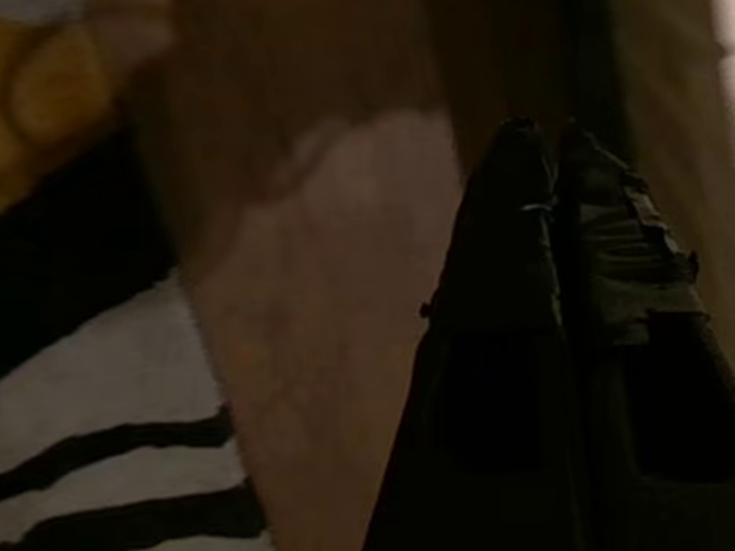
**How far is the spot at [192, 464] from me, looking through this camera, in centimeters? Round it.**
68 cm.

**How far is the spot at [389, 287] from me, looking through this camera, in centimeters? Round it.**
63 cm.

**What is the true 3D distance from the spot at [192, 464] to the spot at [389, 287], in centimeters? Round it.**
18 cm.

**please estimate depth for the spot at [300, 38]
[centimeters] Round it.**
57 cm.

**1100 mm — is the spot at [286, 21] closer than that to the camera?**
Yes.

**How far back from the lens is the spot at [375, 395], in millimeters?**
654 mm.

